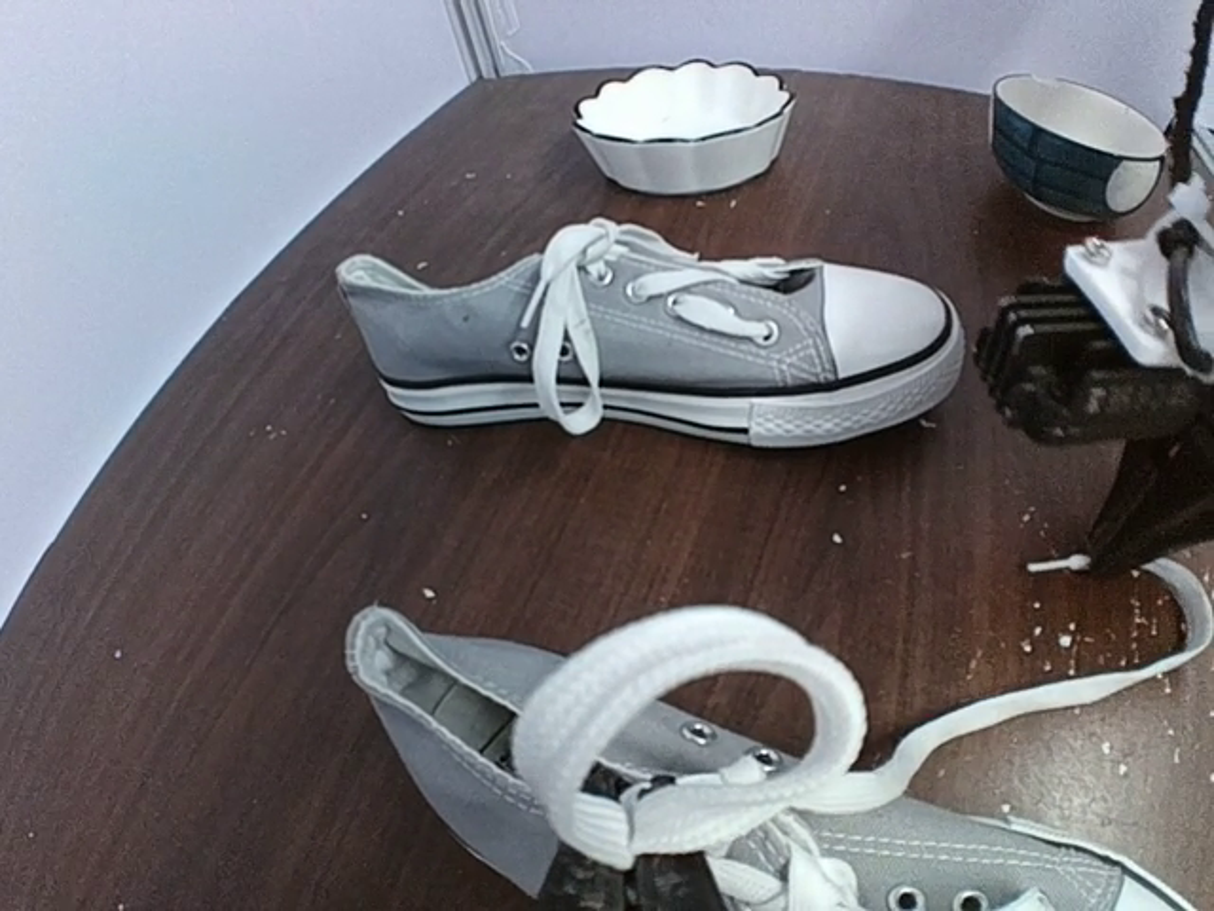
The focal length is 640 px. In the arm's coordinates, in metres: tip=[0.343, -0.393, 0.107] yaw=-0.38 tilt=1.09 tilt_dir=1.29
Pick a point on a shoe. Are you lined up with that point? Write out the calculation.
Shoe: at (761, 352)
Where the gripper would land, going straight down: (630, 805)
Gap right in the image ≈ 0.037 m
Gap up in the image ≈ 0.152 m
Image right, in the arm's axes = (cos(yaw), sin(yaw)) = (cos(-0.38), sin(-0.38)) = (0.929, -0.371)
Image up, in the arm's axes = (-sin(yaw), cos(yaw)) = (0.371, 0.929)
Move = gap right · image right + gap up · image up = 0.037 · (0.929, -0.371) + 0.152 · (0.371, 0.929) = (0.091, 0.127) m
Target = tip + move = (0.343, -0.393) + (0.091, 0.127) = (0.434, -0.266) m
Distance to move = √(0.091² + 0.127²) = 0.156 m
Lined up (within 0.02 m)? 0.156 ≥ 0.02, so no
